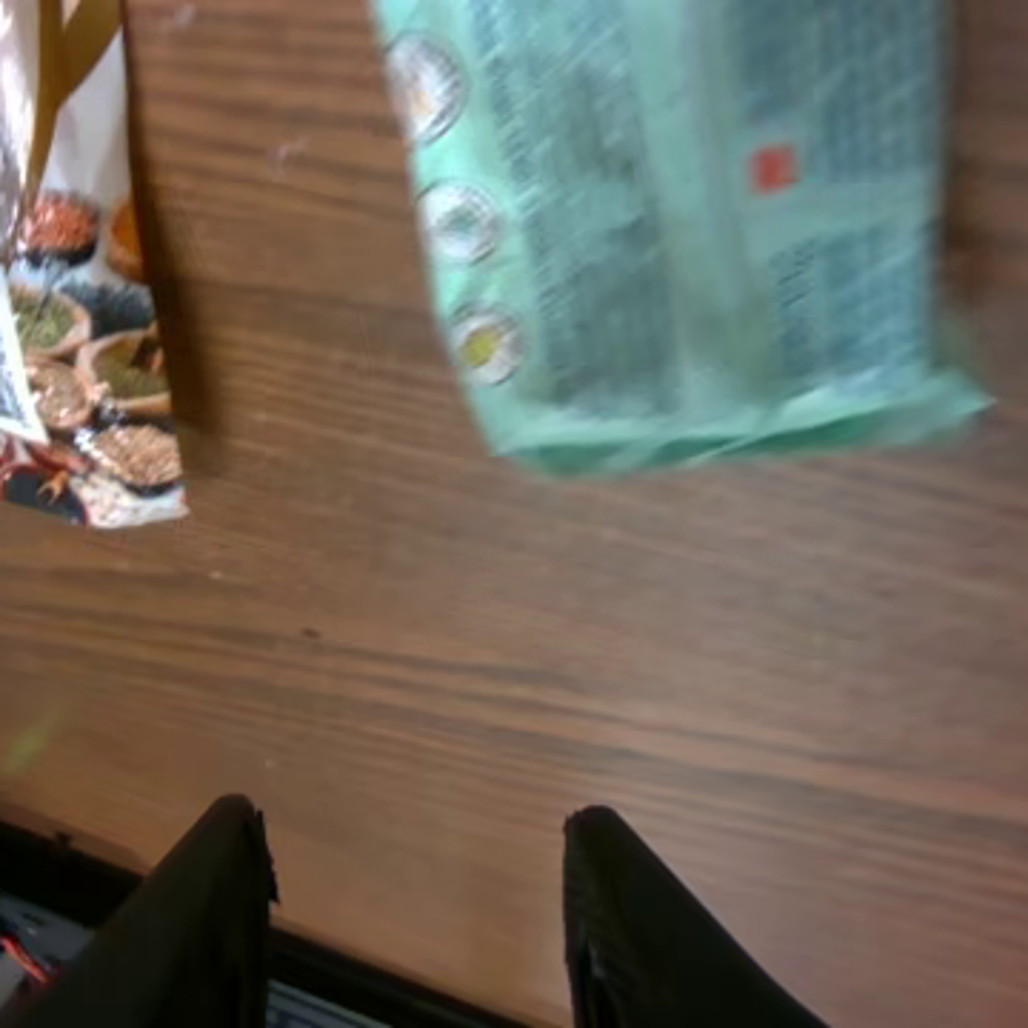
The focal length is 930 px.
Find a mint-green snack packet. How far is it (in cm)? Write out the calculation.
Pixel: (681, 147)
Edges: (425, 244), (937, 191)
Span in the image = √((937 − 425)² + (244 − 191)²) = 515 px
Real span ≈ 6.7 cm
Depth = focal length × real span ÷ span in the image = 930 × 6.7 ÷ 515 = 12.1 cm
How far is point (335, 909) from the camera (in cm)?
35.3
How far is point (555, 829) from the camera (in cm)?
26.5
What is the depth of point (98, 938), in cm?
6.5
